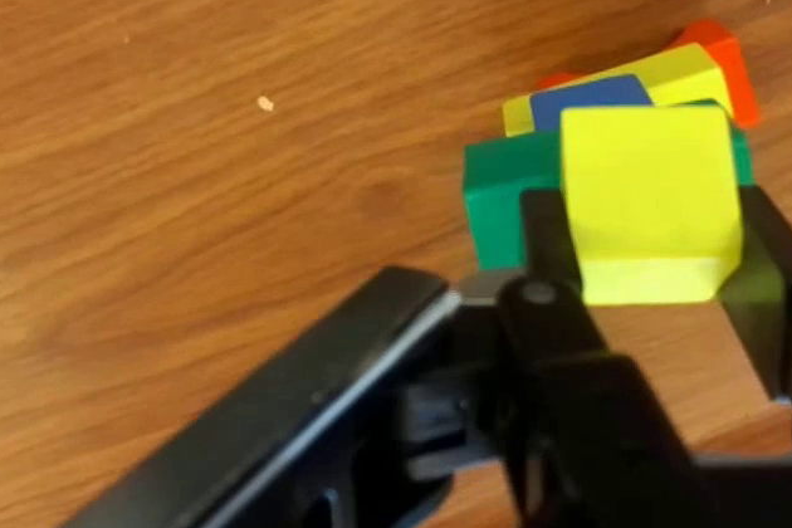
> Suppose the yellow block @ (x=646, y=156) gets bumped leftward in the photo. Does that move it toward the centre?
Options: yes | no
yes
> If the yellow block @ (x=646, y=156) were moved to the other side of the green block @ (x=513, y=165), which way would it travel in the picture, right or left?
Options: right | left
left
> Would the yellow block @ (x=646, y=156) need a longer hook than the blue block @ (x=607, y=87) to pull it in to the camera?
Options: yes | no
no
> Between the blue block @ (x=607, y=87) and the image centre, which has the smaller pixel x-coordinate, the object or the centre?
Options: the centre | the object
the centre
